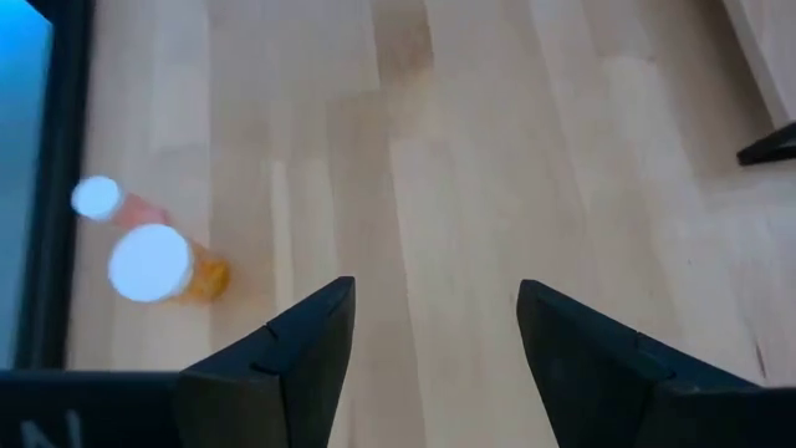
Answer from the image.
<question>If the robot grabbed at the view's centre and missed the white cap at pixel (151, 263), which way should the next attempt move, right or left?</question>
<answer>left</answer>
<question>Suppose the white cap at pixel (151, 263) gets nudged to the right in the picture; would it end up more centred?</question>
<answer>yes</answer>
